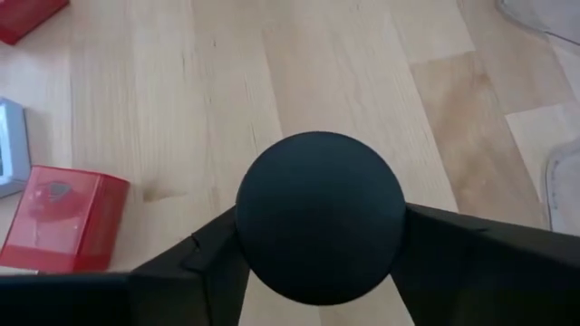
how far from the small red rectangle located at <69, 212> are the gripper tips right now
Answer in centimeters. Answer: I estimate 14 cm.
